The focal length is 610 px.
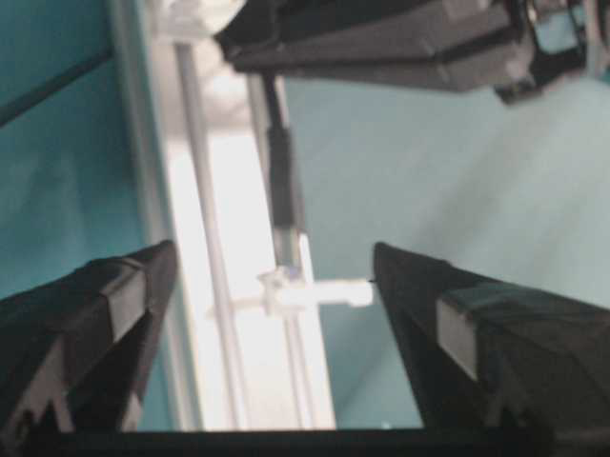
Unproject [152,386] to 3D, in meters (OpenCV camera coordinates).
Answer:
(-0.055, 0.064, 0.238)

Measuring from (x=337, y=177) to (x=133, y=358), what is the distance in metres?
0.185

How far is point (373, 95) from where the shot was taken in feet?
1.059

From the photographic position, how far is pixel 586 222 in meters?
0.441

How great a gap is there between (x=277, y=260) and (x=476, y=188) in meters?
0.176

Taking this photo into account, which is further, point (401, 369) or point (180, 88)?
point (401, 369)

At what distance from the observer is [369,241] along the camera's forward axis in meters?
0.313

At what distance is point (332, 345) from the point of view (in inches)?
11.55

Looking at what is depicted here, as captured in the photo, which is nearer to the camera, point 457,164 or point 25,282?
point 25,282

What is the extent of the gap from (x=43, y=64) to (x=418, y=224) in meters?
0.206

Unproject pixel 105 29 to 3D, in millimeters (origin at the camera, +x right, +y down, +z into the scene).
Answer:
(-74, -76, 237)

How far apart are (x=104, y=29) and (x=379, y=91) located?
150 millimetres

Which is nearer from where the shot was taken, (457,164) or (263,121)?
(263,121)

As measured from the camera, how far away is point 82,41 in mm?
232

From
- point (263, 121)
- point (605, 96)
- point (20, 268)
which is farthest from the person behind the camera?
point (605, 96)

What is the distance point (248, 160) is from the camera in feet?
0.787

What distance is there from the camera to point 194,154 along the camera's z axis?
0.741ft

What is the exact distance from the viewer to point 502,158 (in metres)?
0.387

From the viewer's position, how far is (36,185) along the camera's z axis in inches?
8.50

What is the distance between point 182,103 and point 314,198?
9.2cm

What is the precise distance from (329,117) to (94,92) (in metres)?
0.118

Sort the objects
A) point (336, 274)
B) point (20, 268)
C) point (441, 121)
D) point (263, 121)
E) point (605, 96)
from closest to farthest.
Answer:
1. point (20, 268)
2. point (263, 121)
3. point (336, 274)
4. point (441, 121)
5. point (605, 96)

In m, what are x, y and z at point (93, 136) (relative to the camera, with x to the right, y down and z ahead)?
(-0.076, -0.033, 0.230)
